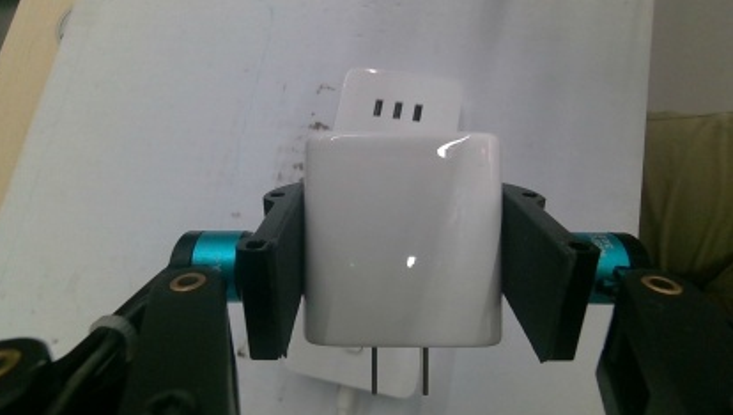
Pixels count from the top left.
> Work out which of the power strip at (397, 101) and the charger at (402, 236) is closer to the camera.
The charger.
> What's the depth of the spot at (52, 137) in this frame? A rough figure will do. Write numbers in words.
Three hundred thirty-eight millimetres.
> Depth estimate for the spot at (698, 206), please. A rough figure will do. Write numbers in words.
Three hundred eighty-two millimetres.
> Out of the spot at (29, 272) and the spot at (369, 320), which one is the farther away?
The spot at (29, 272).
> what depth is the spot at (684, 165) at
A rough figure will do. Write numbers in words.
Three hundred eighty-eight millimetres.
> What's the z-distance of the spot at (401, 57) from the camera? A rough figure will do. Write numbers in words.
Three hundred twelve millimetres.
